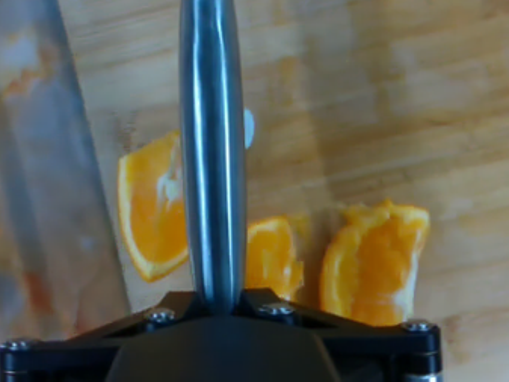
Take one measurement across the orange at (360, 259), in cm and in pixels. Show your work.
True size ~ 3.7 cm
Edges: (326, 252), (415, 270)
Size in pixels = sqrt((415 - 326)**2 + (270 - 252)**2) = 91 px
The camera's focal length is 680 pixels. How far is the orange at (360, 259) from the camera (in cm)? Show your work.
Distance = focal length * true size / size in pixels = 680 * 3.7 / 91 = 27.6 cm
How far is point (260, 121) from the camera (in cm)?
31.0
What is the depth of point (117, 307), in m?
0.324
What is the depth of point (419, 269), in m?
0.309
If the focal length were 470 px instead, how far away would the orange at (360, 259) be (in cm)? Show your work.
Distance = focal length * true size / size in pixels = 470 * 3.7 / 91 = 19.1 cm
